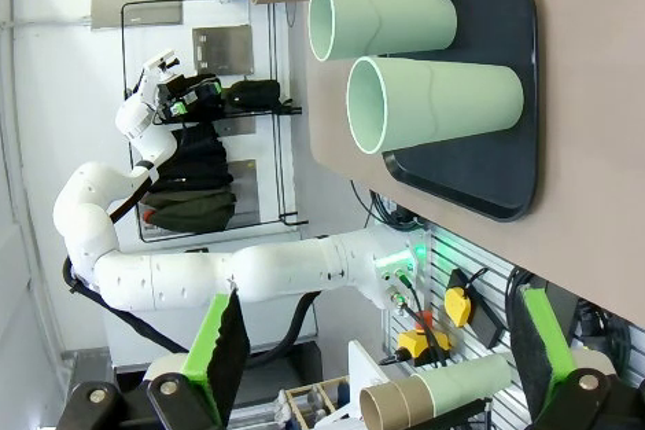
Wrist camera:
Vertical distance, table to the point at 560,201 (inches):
0.0
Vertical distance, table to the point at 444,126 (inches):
3.9
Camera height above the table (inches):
13.1
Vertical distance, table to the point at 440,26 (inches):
1.0
